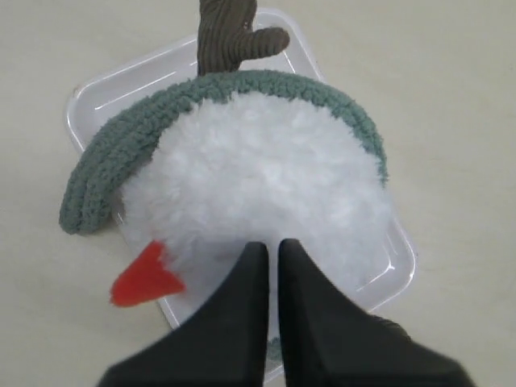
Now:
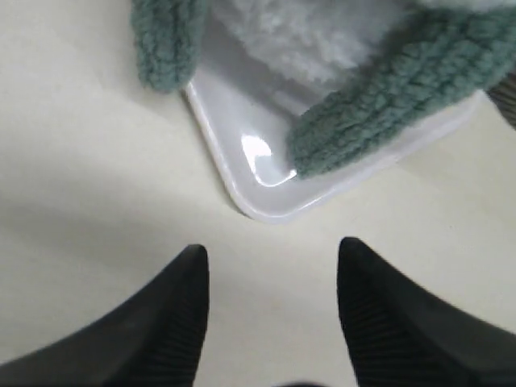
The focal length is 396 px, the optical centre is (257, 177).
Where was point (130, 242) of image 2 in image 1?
out of view
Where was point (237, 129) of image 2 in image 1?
hidden
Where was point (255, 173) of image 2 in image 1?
hidden
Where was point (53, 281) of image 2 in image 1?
out of view
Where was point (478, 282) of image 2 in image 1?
out of view
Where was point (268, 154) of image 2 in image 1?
hidden
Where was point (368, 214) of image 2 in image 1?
hidden
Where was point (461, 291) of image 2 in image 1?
out of view
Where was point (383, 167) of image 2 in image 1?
hidden
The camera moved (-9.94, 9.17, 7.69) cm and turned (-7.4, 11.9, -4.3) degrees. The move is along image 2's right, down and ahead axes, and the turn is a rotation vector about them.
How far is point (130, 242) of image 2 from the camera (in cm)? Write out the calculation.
Same point in image 1: out of view, so can't triangulate
Estimated depth ≈ 20.7 cm
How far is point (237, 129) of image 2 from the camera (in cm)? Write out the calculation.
Same point in image 1: hidden, so can't triangulate
Estimated depth ≈ 22.3 cm
